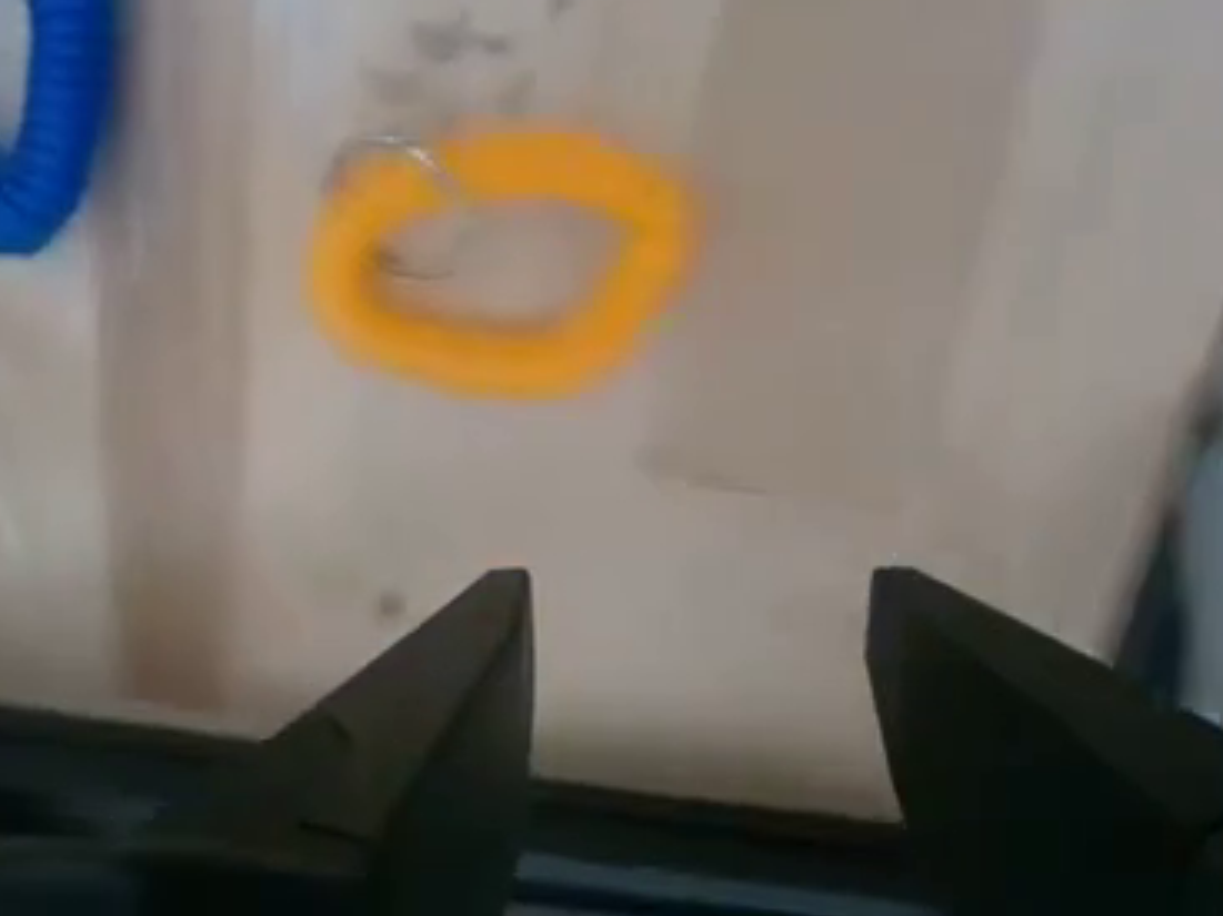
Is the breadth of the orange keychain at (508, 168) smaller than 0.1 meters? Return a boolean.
True
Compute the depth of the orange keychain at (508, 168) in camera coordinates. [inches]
6.6
